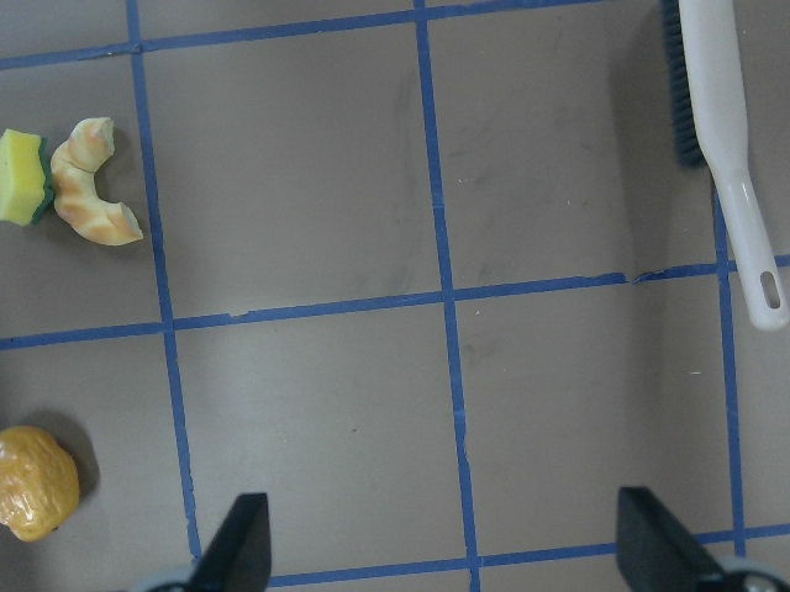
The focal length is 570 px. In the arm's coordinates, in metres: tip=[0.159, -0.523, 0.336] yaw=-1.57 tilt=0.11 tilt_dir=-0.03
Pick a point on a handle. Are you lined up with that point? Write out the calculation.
Handle: pixel (763, 292)
Spot straight below the gripper: (414, 367)
Gap right in the picture: about 0.252 m
Gap up in the picture: about 0.058 m
Picture right, in the arm's axes = (cos(yaw), sin(yaw)) = (cos(-1.57), sin(-1.57)) = (0.001, -1.000)
Picture up, in the arm's axes = (-sin(yaw), cos(yaw)) = (1.000, 0.001)
Move = gap right * picture right + gap up * picture up = 0.252 * (0.001, -1.000) + 0.058 * (1.000, 0.001) = (0.058, -0.252) m
Target = tip + move = (0.159, -0.523) + (0.058, -0.252) = (0.217, -0.775) m
Distance to move = sqrt(0.058^2 + (-0.252)^2) = 0.259 m
Lined up (within 0.02 m)? 0.259 >= 0.02, so no
